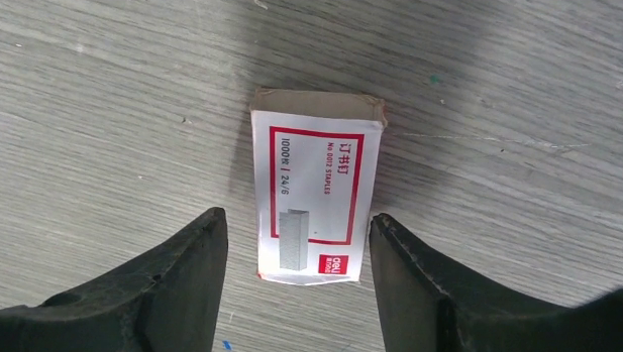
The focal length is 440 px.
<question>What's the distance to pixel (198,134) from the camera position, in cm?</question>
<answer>Approximately 14.5 cm</answer>
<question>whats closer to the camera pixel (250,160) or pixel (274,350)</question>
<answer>Pixel (250,160)</answer>
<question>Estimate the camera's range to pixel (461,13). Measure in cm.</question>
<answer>Approximately 11.5 cm</answer>
